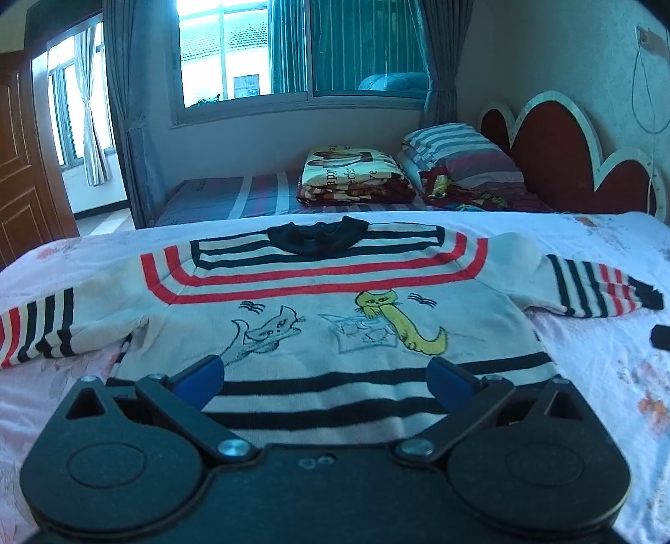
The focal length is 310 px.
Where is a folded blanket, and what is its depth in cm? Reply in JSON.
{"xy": [352, 168], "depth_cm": 129.6}
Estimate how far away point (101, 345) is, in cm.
27.1
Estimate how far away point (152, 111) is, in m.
1.430
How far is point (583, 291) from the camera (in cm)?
33.2
